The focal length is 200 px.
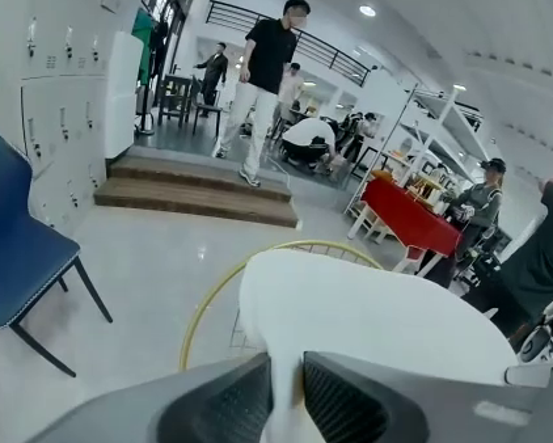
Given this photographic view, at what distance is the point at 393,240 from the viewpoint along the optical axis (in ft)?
8.769

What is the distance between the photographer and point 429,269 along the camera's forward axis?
1.651 metres

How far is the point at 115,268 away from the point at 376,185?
2170 millimetres

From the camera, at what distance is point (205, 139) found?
8.396 ft

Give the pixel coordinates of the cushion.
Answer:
(381, 313)

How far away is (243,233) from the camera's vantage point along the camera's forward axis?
1.570 metres

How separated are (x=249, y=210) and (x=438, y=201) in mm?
1746

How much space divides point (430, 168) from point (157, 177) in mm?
2989

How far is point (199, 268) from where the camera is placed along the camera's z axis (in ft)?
3.742

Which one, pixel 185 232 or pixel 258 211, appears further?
pixel 258 211

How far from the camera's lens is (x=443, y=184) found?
89.44 inches

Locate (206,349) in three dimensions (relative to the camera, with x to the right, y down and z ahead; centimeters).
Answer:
(-32.4, 56.3, 74.7)

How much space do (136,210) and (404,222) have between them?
2.135m

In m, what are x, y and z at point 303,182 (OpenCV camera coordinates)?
(0.319, -0.469, 2.394)

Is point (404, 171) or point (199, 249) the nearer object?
point (199, 249)

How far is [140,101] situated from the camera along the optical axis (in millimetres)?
2040

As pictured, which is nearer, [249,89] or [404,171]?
[249,89]

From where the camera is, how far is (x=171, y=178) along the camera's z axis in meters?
1.682
